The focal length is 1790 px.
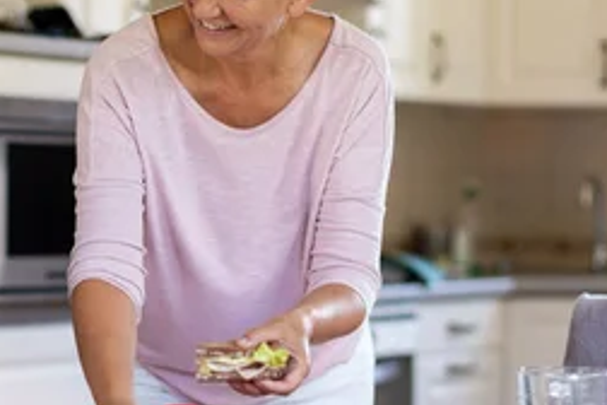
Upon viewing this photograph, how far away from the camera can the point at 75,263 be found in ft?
7.03

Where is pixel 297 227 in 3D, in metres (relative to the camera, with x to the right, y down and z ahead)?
(-0.01, 0.03, 2.29)

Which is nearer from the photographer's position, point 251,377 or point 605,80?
point 251,377

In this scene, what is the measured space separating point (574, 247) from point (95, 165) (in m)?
3.32

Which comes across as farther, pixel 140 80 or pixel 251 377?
pixel 140 80

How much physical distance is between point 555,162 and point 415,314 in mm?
1132

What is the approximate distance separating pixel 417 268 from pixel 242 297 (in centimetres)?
225

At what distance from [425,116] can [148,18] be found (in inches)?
123

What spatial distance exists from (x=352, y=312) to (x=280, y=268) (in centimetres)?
16

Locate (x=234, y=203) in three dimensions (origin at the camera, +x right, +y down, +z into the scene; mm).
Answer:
(-87, 2, 2276)

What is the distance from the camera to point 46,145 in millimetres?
3658

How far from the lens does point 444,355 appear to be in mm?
4590

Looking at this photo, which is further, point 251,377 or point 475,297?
point 475,297

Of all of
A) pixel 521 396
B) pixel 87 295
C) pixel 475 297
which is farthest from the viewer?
pixel 475 297

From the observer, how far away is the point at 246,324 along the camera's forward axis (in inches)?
90.0

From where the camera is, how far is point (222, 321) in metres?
2.27

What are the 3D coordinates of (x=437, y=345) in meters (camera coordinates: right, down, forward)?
(0.34, 0.37, 4.56)

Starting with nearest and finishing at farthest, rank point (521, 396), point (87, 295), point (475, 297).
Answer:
point (521, 396) < point (87, 295) < point (475, 297)

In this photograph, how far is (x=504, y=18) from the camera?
5088mm

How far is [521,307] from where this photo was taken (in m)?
4.78

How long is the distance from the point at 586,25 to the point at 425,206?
763 millimetres

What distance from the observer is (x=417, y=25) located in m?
4.89

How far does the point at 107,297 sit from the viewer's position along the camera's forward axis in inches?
82.4
